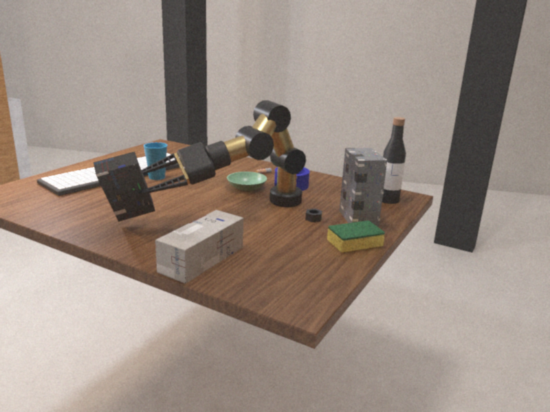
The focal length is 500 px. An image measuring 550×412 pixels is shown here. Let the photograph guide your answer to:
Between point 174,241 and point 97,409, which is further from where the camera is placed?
point 97,409

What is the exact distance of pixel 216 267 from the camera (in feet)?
3.329

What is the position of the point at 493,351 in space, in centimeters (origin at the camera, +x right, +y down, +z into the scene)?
(79.6, 52.9, 183.6)

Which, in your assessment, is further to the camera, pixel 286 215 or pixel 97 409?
pixel 97 409

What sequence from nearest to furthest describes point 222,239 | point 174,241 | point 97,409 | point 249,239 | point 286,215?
point 174,241
point 222,239
point 249,239
point 286,215
point 97,409

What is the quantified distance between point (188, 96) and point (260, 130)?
1342mm

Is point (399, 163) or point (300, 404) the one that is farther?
point (300, 404)

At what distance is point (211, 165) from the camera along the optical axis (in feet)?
3.706

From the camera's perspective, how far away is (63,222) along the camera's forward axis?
1.186m

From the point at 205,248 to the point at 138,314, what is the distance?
1.105 m

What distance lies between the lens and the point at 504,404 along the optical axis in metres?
1.587

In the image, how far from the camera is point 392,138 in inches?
52.62

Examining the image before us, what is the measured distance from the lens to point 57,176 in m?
1.426

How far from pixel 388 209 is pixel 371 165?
21.7cm

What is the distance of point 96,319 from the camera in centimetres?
191.5

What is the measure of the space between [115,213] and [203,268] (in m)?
0.293

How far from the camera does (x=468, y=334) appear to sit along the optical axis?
192.8 centimetres

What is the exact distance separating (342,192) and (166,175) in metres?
0.557

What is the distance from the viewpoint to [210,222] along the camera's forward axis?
1.042m

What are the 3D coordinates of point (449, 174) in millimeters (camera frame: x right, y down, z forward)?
(866, -155, 2510)

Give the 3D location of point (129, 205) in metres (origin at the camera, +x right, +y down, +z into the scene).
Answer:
(-0.329, -0.001, 1.144)

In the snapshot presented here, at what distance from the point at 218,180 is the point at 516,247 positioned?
1.869m

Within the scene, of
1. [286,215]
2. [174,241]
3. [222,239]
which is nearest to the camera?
[174,241]
